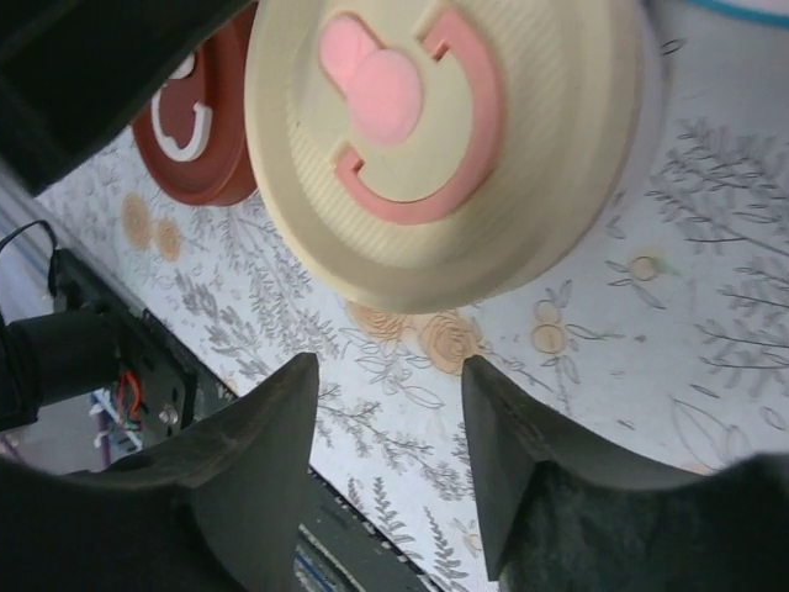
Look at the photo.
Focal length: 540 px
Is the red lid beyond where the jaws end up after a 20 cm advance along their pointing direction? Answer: no
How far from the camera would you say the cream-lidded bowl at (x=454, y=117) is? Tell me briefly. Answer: I'd say 13 cm.
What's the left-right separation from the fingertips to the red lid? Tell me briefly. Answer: Should be 10 cm to the left.
